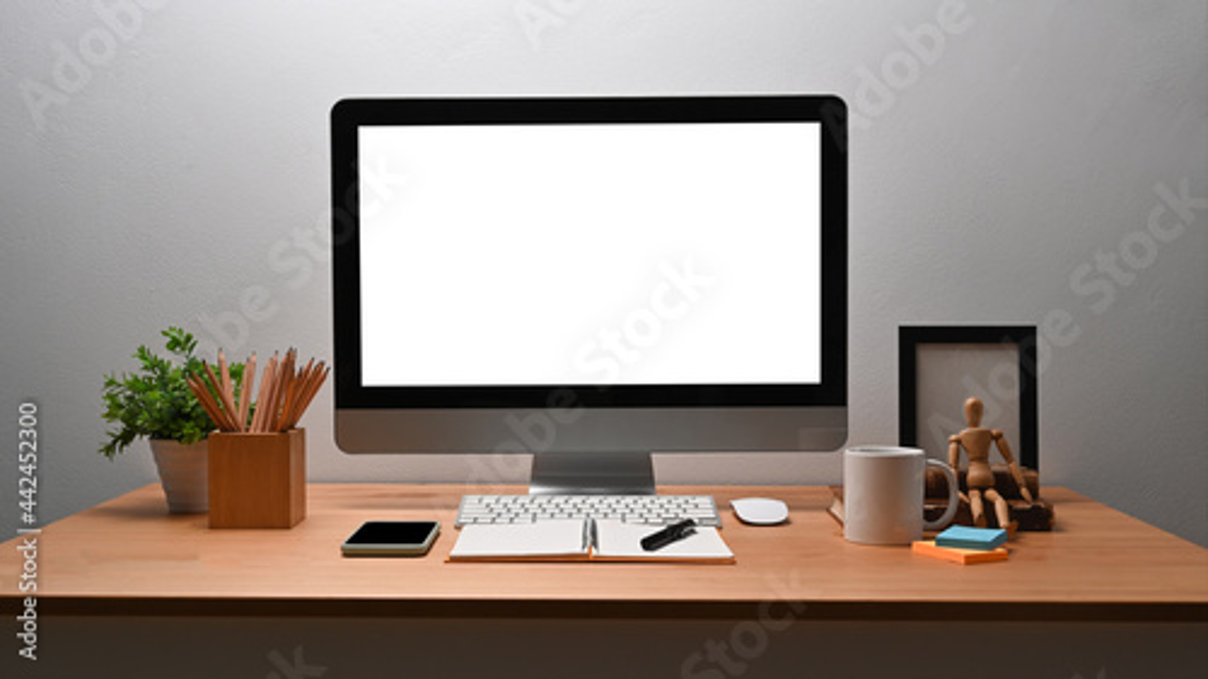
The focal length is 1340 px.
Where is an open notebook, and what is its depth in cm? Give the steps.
Pixel: (583, 542)
Edges: (457, 540), (728, 547)
Size in the image = √((728 − 457)² + (547 − 540)²) = 271 px
Physical size ≈ 26.6 cm
Depth = focal length × physical size / size in the image = 1340 × 26.6 / 271 = 131.5 cm
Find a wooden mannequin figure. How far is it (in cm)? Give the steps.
Pixel: (982, 465)
Edges: (965, 402), (1001, 527)
Size in the image = √((1001 − 965)² + (527 − 402)²) = 130 px
Physical size ≈ 14.4 cm
Depth = focal length × physical size / size in the image = 1340 × 14.4 / 130 = 148.4 cm
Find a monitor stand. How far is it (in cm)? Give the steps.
Pixel: (593, 474)
Edges: (532, 474), (653, 474)
Size in the image = 653 − 532 = 121 px
Physical size ≈ 14.1 cm
Depth = focal length × physical size / size in the image = 1340 × 14.1 / 121 = 156.1 cm
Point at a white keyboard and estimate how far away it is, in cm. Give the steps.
Pixel: (588, 508)
Edges: (457, 511), (716, 508)
Size in the image = √((716 − 457)² + (511 − 508)²) = 259 px
Physical size ≈ 27.9 cm
Depth = focal length × physical size / size in the image = 1340 × 27.9 / 259 = 144.3 cm
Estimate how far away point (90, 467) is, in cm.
174.6
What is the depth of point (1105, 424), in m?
1.699
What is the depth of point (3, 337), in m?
1.740
